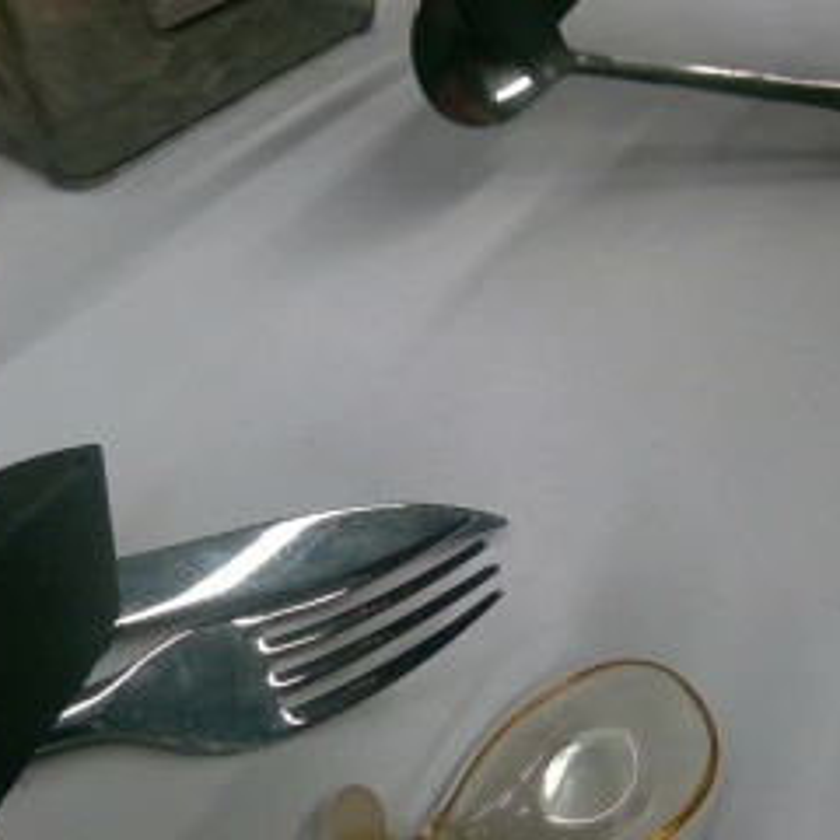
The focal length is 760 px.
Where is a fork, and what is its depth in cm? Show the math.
Position in the image: (239, 680)
Opposite edges: (256, 617), (291, 734)
Size in the image = √((291 - 256)² + (734 - 617)²) = 122 px
Real size ≈ 2.1 cm
Distance from the camera = focal length · real size / size in the image = 760 · 2.1 / 122 = 13.1 cm
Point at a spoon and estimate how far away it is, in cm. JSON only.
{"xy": [491, 54], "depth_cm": 17.9}
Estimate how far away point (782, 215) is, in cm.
23.8
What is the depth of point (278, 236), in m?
0.21
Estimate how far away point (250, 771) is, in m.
0.12
